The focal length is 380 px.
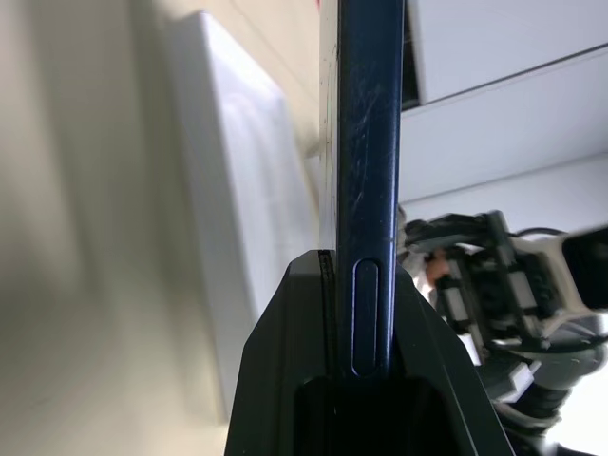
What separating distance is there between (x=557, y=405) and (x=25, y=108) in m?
0.412

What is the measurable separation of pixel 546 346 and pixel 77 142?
23.5cm

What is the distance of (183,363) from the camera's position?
151mm

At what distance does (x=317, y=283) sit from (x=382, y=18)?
0.047 meters

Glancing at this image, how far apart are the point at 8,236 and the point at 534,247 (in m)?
0.234

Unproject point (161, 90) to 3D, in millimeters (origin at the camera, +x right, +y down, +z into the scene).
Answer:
(-69, -67, 180)

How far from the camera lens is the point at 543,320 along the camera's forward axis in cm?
19.5

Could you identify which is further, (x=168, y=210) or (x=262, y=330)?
(x=168, y=210)

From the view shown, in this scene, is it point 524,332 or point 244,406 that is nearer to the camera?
point 244,406

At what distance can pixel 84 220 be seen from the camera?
0.122 m

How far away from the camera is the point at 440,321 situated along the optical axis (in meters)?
0.071

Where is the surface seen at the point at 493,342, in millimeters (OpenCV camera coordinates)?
(103, 62, 202)

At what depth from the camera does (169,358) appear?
0.144 m

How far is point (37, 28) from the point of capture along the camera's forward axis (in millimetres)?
123

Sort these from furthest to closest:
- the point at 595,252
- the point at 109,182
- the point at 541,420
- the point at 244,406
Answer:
the point at 541,420 → the point at 595,252 → the point at 109,182 → the point at 244,406

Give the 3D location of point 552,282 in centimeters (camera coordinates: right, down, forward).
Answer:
(13.4, 2.9, 19.9)

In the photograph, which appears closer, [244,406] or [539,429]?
[244,406]

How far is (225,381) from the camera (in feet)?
0.566

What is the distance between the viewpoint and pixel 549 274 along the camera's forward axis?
200 millimetres

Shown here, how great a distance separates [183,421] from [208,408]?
0.053 feet

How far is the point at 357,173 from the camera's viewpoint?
0.191 feet

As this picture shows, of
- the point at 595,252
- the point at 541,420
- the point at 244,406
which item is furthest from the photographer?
the point at 541,420

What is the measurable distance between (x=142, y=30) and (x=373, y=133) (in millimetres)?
168
